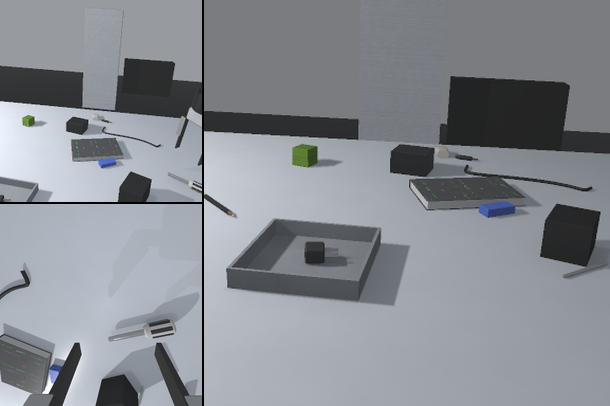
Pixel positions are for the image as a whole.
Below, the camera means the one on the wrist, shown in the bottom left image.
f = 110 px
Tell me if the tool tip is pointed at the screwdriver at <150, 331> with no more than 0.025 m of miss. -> No
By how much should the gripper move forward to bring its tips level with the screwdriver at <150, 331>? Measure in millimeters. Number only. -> 49
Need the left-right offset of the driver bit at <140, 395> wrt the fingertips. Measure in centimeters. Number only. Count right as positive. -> +5.7
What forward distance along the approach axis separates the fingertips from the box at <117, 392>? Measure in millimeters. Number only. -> 42
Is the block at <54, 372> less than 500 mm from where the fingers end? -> Yes
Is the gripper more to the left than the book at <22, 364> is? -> No
